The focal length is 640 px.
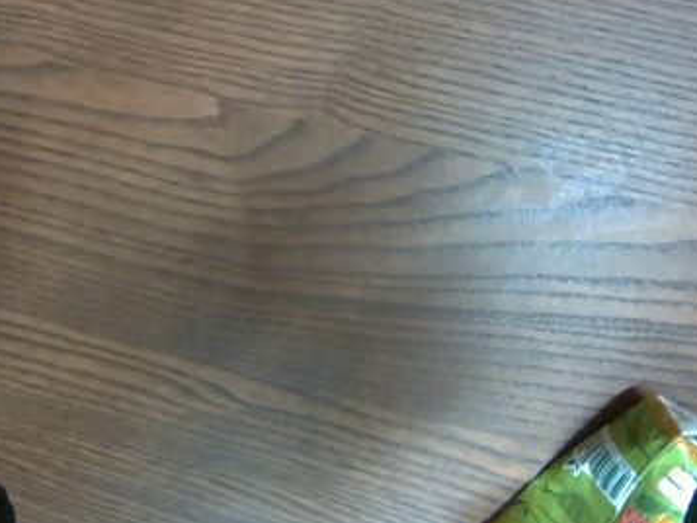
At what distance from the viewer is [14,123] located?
0.994 ft

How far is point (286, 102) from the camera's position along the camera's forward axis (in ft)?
0.957

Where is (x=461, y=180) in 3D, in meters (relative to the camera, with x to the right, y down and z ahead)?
(0.050, -0.036, 0.287)

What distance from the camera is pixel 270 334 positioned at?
0.298 metres

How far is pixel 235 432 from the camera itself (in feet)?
0.993

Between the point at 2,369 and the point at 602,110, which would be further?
the point at 2,369

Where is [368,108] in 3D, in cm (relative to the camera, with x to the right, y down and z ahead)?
(0.9, -6.8, 28.9)

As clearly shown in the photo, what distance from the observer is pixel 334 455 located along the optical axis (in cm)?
29.9

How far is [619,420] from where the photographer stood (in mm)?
278

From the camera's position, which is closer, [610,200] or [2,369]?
[610,200]

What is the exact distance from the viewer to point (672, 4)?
0.275m

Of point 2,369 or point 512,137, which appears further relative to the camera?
point 2,369

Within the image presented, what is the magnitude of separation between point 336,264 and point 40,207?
0.147 m

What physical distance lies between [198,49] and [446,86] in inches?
4.48

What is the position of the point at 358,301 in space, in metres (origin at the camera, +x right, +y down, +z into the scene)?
(0.004, 0.019, 0.294)

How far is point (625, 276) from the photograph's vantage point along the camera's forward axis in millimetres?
283

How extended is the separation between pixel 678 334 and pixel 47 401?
0.301 meters

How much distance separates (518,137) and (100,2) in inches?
7.90

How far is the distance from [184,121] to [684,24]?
0.729 ft

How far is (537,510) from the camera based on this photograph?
27.7 cm

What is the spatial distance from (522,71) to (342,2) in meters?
0.085
